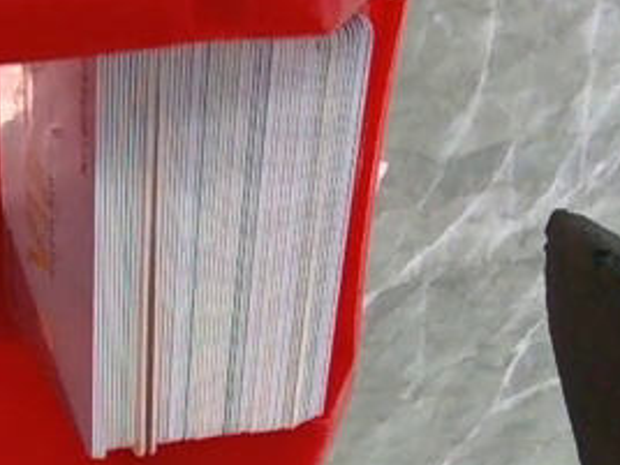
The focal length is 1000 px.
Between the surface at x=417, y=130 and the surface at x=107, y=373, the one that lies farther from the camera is the surface at x=417, y=130.
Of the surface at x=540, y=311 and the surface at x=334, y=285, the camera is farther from the surface at x=540, y=311.
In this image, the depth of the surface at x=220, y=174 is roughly 16.6 cm.
